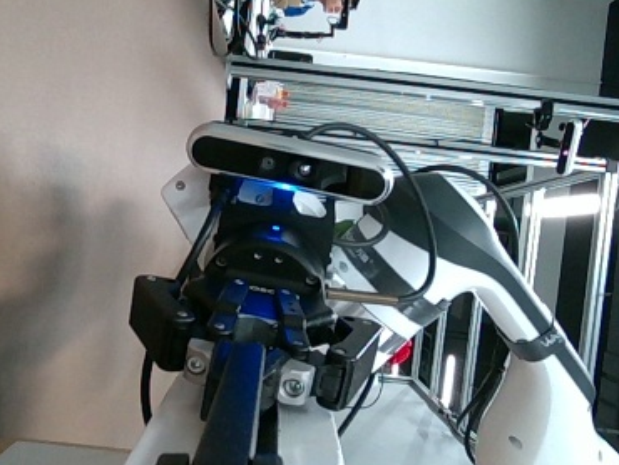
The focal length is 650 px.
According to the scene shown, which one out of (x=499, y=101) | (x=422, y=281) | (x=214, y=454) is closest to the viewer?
(x=214, y=454)

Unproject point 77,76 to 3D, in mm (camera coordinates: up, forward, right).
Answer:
(121, 489, -179)

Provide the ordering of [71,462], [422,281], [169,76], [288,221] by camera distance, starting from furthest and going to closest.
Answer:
1. [169,76]
2. [422,281]
3. [71,462]
4. [288,221]

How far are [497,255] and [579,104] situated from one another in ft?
3.334

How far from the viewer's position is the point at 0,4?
0.350 metres

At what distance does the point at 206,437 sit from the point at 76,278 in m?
0.417

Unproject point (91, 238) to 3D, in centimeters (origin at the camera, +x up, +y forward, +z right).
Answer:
(-0.5, 56.1, -19.4)

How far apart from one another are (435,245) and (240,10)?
3.344 feet

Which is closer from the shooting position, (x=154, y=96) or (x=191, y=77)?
(x=154, y=96)

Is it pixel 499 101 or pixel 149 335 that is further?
pixel 499 101

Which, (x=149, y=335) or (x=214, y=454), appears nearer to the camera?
(x=214, y=454)

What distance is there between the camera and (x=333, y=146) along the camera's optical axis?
1.135ft

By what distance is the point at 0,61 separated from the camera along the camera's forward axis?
0.359 m

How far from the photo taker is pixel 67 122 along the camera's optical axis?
1.567 feet

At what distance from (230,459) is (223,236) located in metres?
0.197

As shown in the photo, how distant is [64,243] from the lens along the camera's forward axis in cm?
49.5

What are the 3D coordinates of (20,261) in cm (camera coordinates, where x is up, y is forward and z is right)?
(-1.9, 41.4, -19.1)

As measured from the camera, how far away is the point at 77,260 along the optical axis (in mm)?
531

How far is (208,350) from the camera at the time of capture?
25.2 cm

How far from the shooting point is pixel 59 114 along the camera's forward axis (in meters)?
0.456

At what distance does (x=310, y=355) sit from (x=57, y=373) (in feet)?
1.054

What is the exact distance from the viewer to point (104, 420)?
0.663 m

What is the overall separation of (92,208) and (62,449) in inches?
8.70
